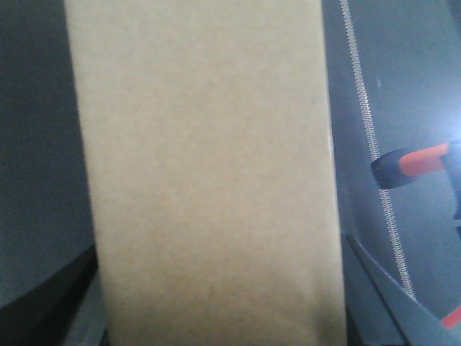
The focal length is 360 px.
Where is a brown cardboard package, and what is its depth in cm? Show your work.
Pixel: (204, 106)
Edge pixels: (89, 181), (331, 162)
Span in pixels = sqrt((331 - 89)^2 + (181 - 162)^2) = 243 px
Actual span ≈ 5.0 cm
Depth = focal length * actual span / span in pixels = 360 * 5.0 / 243 = 7.4 cm
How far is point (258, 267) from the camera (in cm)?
7.4
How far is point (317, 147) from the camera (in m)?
0.073
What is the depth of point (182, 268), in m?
0.074
